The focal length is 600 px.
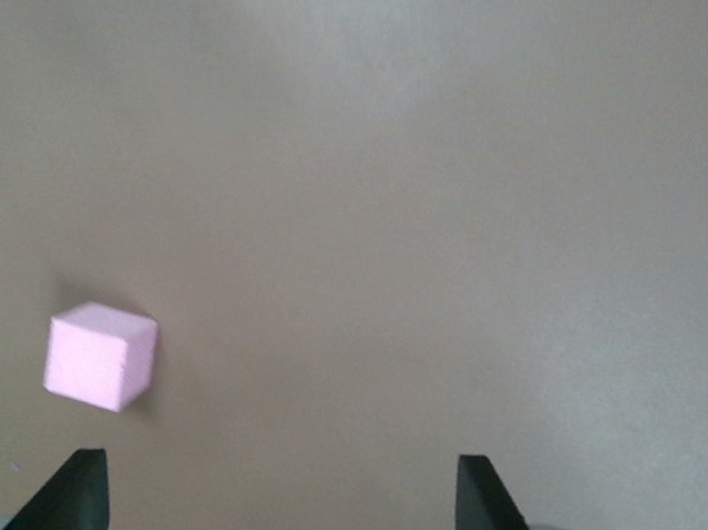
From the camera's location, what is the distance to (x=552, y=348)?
47.3 cm

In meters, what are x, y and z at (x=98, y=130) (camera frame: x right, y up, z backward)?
(-0.213, 0.112, -0.482)

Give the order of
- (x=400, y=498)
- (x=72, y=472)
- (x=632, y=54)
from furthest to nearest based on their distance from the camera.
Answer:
1. (x=400, y=498)
2. (x=632, y=54)
3. (x=72, y=472)

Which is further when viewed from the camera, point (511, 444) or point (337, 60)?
point (511, 444)

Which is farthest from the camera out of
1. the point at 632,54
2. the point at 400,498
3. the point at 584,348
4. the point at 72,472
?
the point at 400,498

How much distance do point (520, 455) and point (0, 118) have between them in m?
0.519

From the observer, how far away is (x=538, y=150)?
45.1cm

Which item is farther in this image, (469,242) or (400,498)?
(400,498)

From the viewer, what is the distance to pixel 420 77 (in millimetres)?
451

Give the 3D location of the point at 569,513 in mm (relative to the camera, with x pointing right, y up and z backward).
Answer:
(175, -203, -493)

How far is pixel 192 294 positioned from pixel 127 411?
12.6cm

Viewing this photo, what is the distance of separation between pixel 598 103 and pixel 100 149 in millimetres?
394

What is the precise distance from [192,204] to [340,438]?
23.3 cm

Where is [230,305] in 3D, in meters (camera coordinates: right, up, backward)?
(-0.104, -0.034, -0.494)

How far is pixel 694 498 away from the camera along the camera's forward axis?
0.480 meters

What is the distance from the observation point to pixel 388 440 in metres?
0.499

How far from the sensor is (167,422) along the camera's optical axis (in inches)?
20.34

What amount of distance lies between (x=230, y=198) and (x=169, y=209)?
0.054m

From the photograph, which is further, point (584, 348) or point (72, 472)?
point (584, 348)

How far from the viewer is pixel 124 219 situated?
492mm

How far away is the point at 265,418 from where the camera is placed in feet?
1.662

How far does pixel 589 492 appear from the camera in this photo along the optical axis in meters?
0.489

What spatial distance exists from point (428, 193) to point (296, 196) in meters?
0.104
